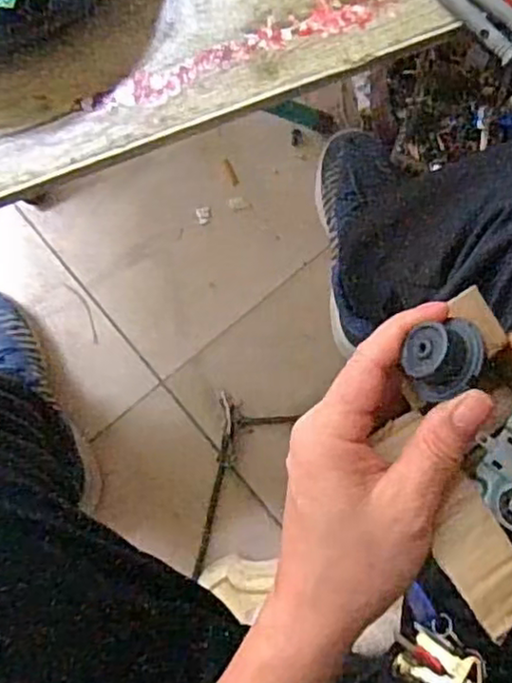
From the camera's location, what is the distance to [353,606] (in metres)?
0.286

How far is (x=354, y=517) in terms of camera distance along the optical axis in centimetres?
28.9

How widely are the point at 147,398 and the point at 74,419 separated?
8.8cm

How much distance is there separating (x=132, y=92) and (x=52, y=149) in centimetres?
5.5

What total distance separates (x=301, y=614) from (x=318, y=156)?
26.06 inches

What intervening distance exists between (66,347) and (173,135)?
1.666ft

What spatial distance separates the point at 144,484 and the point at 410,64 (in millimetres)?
597

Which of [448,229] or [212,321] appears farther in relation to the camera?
[212,321]

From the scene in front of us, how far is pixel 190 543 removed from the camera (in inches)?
31.35

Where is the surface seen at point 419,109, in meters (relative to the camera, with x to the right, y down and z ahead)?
(0.195, -0.277, 0.764)

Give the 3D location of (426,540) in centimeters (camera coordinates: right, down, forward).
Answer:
(7.5, 8.7, 29.1)

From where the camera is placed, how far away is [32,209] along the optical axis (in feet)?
2.763

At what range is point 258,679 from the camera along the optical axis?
0.295 m

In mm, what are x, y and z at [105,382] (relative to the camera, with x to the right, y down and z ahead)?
(-182, 49, 826)

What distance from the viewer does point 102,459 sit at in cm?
80.3

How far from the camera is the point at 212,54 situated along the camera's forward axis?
0.373m

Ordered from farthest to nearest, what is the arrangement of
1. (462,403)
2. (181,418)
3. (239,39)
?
(181,418)
(239,39)
(462,403)

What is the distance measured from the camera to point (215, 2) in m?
0.375

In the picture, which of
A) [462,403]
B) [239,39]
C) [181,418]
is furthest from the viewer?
[181,418]

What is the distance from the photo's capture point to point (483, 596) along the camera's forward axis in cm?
29.1

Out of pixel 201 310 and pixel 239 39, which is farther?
pixel 201 310

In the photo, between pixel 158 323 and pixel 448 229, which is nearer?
pixel 448 229
